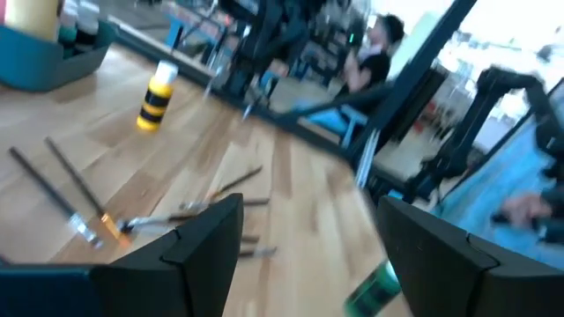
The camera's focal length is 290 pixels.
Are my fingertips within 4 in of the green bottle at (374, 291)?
No
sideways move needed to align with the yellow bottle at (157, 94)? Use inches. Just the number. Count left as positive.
+7.6
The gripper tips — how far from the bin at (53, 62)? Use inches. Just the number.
16.3
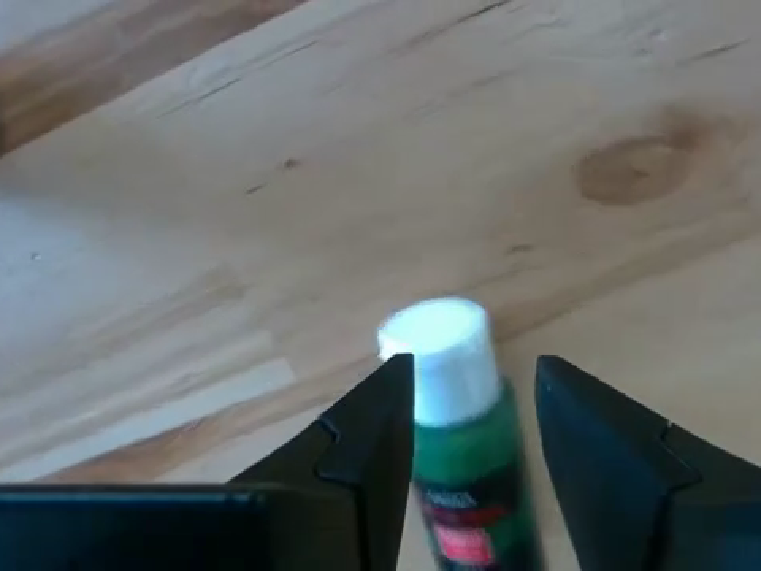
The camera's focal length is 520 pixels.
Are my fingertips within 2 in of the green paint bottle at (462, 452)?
Yes
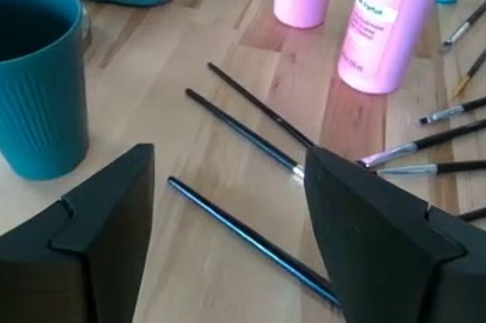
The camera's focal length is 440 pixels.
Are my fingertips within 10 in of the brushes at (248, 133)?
Yes
